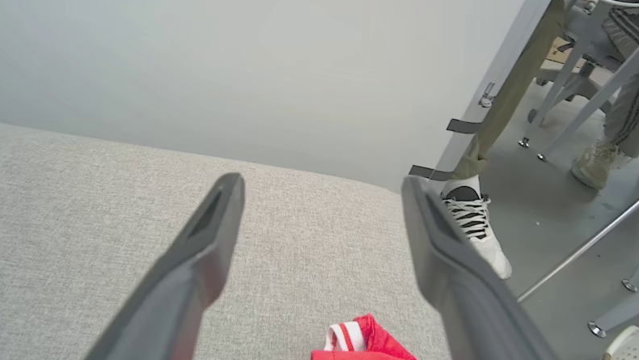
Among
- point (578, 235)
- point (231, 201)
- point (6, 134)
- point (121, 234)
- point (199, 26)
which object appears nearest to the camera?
point (231, 201)

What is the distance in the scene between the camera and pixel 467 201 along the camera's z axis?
824mm

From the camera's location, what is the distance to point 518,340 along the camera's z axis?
6.5 cm

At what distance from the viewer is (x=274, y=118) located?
0.57 m

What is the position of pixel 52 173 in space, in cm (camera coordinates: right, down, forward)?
(-23.2, -0.5, 33.6)

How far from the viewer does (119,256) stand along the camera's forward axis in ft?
0.95

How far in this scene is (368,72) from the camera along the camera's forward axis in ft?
1.73

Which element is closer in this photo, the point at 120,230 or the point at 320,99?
the point at 120,230

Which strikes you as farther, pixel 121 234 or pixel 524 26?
pixel 524 26

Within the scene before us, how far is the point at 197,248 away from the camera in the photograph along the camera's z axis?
0.269 ft

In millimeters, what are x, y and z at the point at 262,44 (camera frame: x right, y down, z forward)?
(-74, -177, 502)

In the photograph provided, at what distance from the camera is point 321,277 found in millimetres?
329

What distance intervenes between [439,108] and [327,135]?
16.4cm

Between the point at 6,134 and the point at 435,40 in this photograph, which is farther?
the point at 435,40

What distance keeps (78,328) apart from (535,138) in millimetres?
1664

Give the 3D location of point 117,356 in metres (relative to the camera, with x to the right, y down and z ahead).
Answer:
(-0.031, 0.027, 0.061)

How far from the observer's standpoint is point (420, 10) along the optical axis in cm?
47.3

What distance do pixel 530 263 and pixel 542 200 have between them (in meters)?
0.31

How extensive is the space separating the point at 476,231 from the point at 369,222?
1.596ft

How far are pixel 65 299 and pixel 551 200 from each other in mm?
1336

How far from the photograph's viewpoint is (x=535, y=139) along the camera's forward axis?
5.075 feet

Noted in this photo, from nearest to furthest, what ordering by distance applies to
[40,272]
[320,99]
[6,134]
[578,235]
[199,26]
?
[40,272], [6,134], [199,26], [320,99], [578,235]

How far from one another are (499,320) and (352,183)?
1.339 ft
